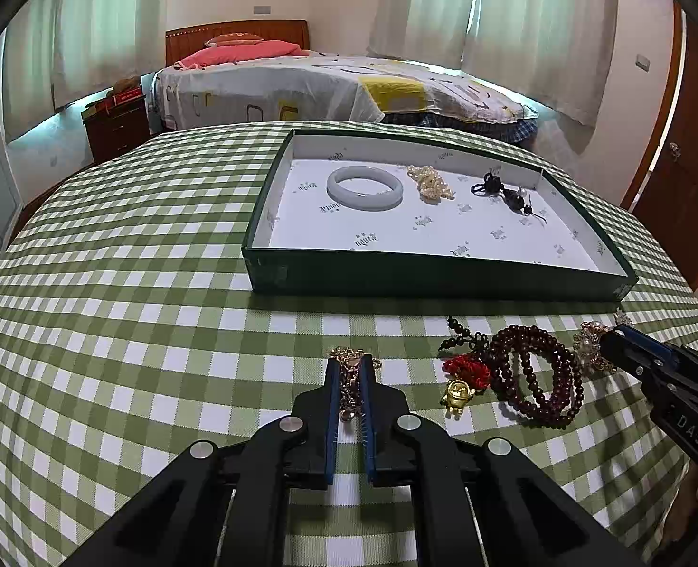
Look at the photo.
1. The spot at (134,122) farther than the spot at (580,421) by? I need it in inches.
46.3 in
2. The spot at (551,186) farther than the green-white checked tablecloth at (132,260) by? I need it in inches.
4.7 in
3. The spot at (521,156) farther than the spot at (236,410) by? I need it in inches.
15.3 in
